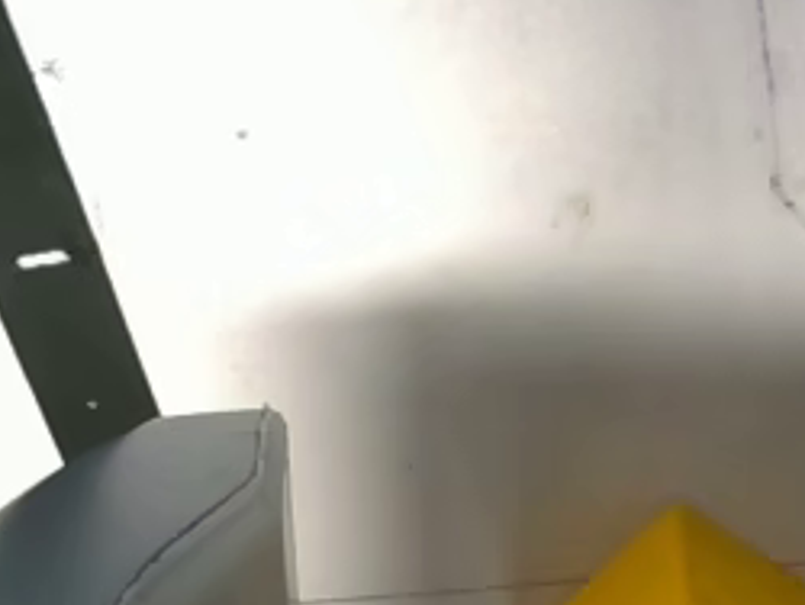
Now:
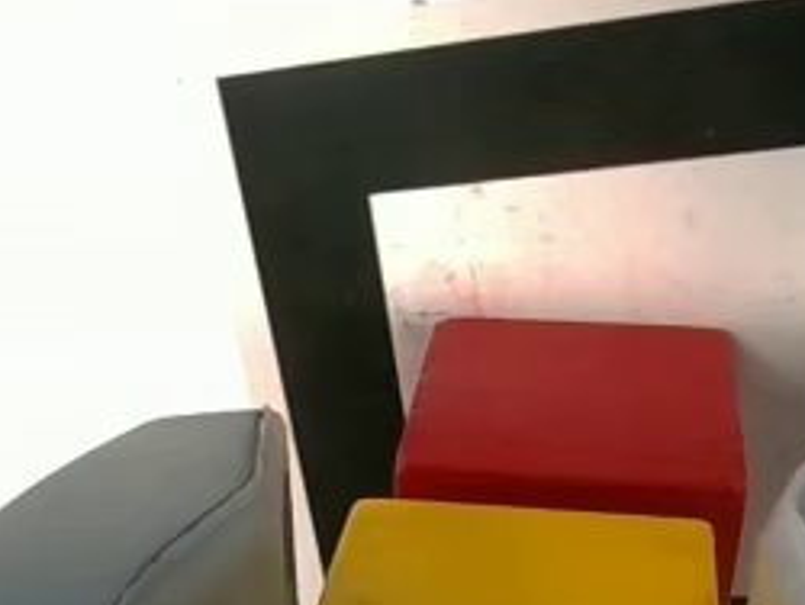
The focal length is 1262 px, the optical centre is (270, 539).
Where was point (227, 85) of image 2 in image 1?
out of view
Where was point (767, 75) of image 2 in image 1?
out of view
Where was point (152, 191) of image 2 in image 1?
out of view
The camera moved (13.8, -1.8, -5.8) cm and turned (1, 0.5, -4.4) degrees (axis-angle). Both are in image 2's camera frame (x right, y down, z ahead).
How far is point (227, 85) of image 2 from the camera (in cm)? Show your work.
In image 1: out of view, so can't triangulate
Depth ≈ 16.9 cm
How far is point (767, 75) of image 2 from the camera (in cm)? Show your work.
In image 1: out of view, so can't triangulate
Depth ≈ 15.2 cm
